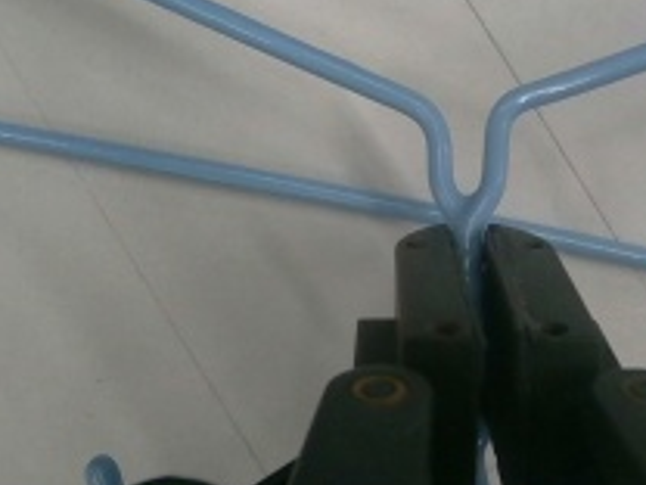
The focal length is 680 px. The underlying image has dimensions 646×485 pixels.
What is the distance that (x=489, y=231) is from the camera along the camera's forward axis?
4.01 inches

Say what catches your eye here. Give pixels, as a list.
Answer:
- blue wire hanger (259, 32)

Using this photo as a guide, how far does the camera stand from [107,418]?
0.16m

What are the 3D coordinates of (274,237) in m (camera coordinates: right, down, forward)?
(-0.010, -0.001, 0.150)

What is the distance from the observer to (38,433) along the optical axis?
158 millimetres

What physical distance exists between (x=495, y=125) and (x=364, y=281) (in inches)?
1.71

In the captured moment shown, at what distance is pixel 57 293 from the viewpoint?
0.514ft

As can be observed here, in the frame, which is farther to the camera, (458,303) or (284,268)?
(284,268)

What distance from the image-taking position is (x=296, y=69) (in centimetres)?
14.9

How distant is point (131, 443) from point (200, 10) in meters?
0.10

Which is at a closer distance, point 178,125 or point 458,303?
point 458,303

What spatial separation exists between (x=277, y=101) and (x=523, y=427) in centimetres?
9.7

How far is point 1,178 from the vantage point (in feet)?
0.52

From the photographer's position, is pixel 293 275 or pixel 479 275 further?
pixel 293 275

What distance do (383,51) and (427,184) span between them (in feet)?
0.10

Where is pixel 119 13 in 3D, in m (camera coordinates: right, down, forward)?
(-0.044, -0.050, 0.154)

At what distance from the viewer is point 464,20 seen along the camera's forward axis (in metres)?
0.14

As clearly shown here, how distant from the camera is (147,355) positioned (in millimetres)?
154
